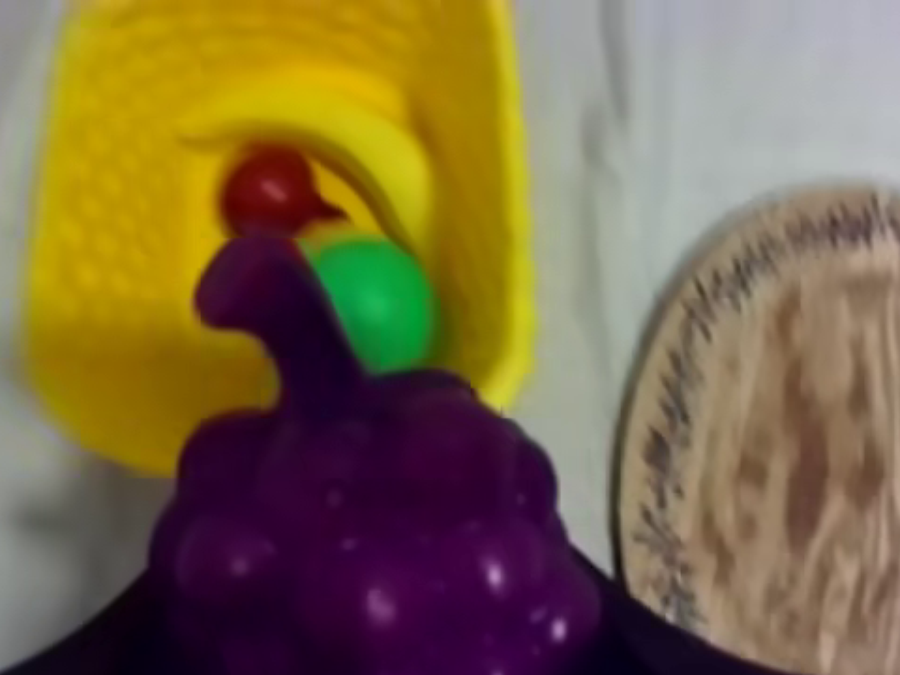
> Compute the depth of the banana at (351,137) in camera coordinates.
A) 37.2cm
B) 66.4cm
A
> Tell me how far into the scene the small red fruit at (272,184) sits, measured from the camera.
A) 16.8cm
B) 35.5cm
B
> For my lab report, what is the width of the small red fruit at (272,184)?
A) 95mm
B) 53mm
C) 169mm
B
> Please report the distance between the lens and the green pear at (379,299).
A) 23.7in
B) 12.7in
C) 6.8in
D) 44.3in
B
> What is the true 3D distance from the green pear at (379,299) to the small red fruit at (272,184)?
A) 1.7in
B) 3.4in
B
